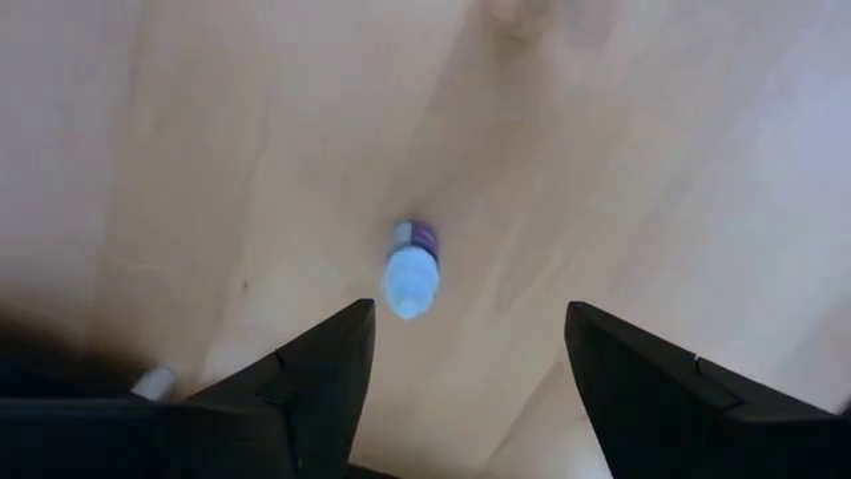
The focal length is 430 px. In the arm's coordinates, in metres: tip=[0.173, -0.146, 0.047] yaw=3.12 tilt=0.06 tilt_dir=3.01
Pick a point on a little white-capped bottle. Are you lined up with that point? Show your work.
Little white-capped bottle: at (411, 272)
Going straight down, the gripper lands at: (447, 240)
Offset right in the image ≈ -0.014 m
Offset up in the image ≈ 0.001 m
Image right, in the arm's axes = (cos(yaw), sin(yaw)) = (cos(3.12), sin(3.12)) = (-1.000, 0.022)
Image up, in the arm's axes = (-sin(yaw), cos(yaw)) = (-0.022, -1.000)
Move = offset right · image right + offset up · image up = -0.014 · (-1.000, 0.022) + 0.001 · (-0.022, -1.000) = (0.014, -0.001) m
Goal = tip + move = (0.173, -0.146) + (0.014, -0.001) = (0.187, -0.147) m
Distance to move = √(0.014² + (-0.001)²) = 0.014 m
Lined up (within 0.02 m)? 0.014 < 0.02, so yes
